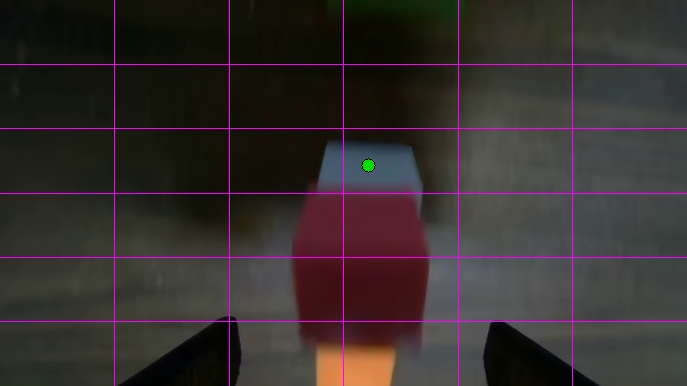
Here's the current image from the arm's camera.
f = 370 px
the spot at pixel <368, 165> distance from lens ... 96 mm
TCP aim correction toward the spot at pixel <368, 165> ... right 1 mm, up 41 mm
